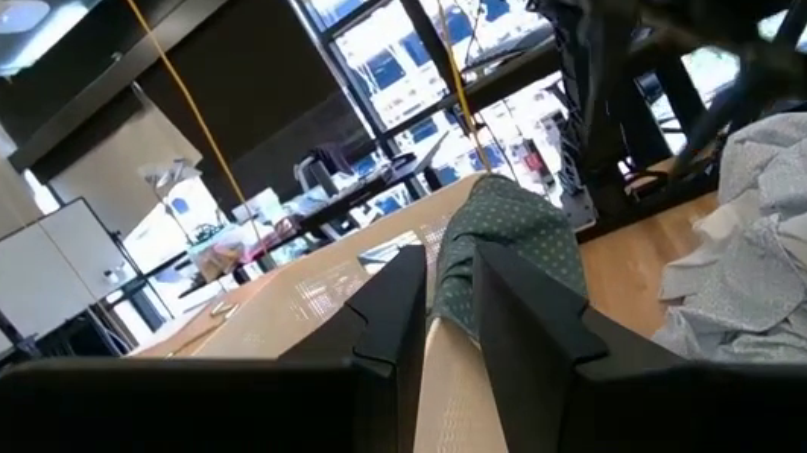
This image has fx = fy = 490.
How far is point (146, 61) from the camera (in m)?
3.404
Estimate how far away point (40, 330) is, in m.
3.282
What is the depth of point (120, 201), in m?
3.663
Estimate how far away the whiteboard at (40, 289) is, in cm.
339.2
